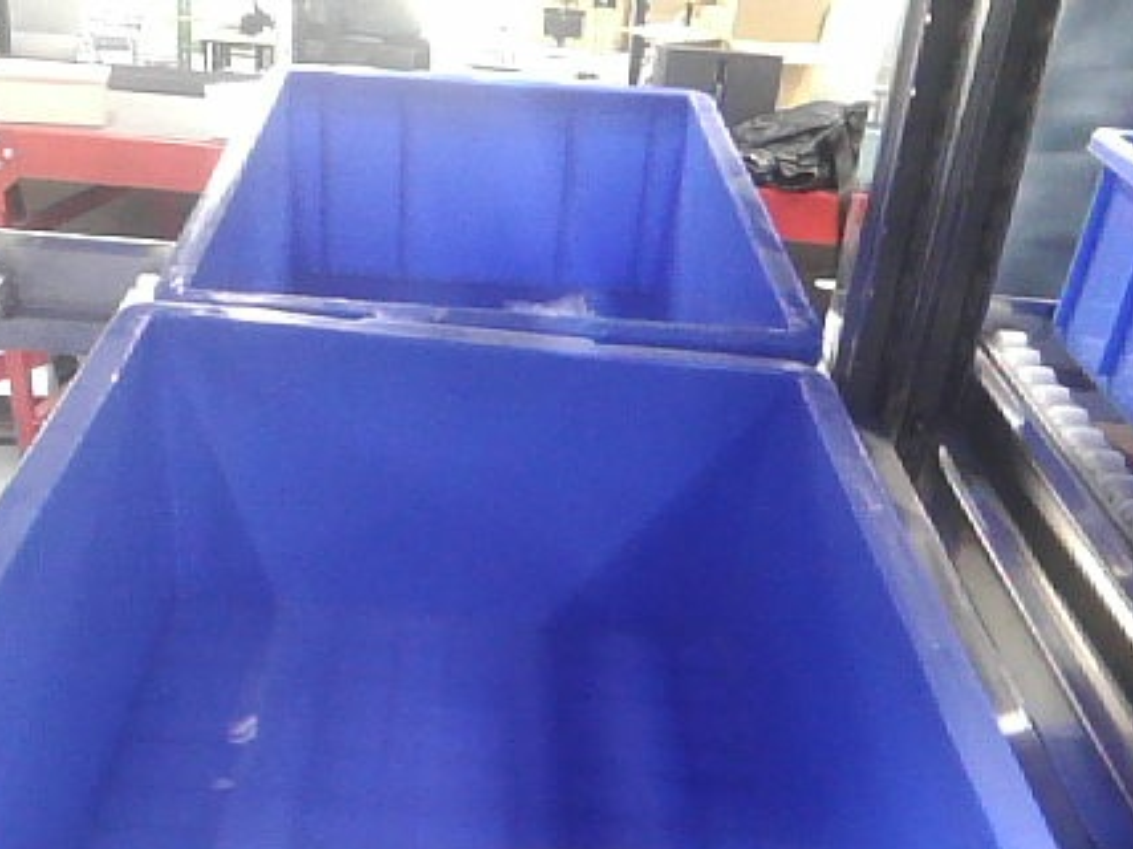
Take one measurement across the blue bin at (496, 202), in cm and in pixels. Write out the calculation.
Actual size ~ 35.4 cm
Edge pixels: (214, 174), (774, 230)
Size in pixels = sqrt((774 - 214)**2 + (230 - 174)**2) = 563 px
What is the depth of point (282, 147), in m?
0.99
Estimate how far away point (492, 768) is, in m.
0.64
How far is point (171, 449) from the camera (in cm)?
68.2
